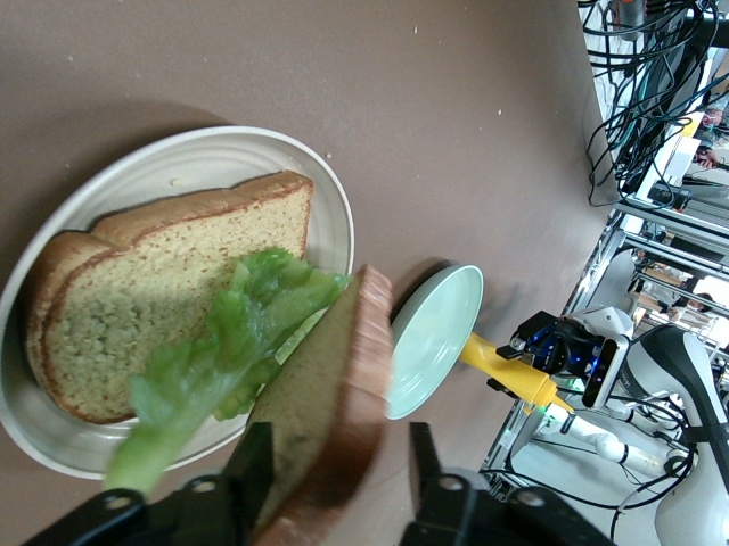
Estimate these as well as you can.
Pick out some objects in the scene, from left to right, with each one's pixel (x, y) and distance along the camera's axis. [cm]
1. white plate: [224, 156]; 20.8 cm
2. green lettuce leaf: [272, 298]; 24.5 cm
3. light green bowl: [433, 327]; 53.6 cm

